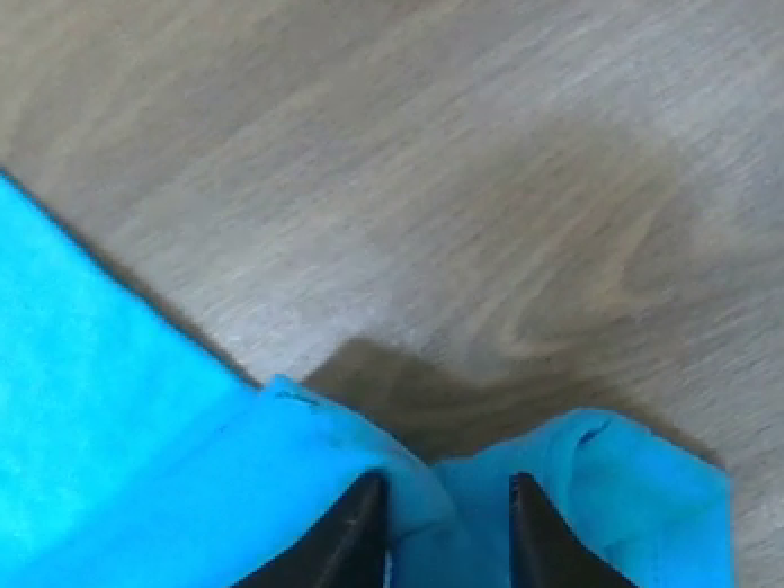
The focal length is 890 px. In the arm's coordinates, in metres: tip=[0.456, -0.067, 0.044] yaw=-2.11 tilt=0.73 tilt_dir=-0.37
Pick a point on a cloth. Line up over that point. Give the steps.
Cloth: pixel (1, 458)
Going straight down, the gripper lands at: (457, 475)
Offset right in the image ≈ -0.102 m
Offset up in the image ≈ -0.003 m
Image right, in the arm's axes = (cos(yaw), sin(yaw)) = (cos(-2.11), sin(-2.11)) = (-0.513, -0.858)
Image up, in the arm's axes = (-sin(yaw), cos(yaw)) = (0.858, -0.513)
Move = offset right · image right + offset up · image up = -0.102 · (-0.513, -0.858) + (-0.003) · (0.858, -0.513) = (0.050, 0.089) m
New position = tip + move = (0.456, -0.067) + (0.050, 0.089) = (0.506, 0.022) m
Distance to move = √(0.050² + 0.089²) = 0.102 m
Lined up to begin with (within 0.02 m)? 0.102 ≥ 0.02, so no
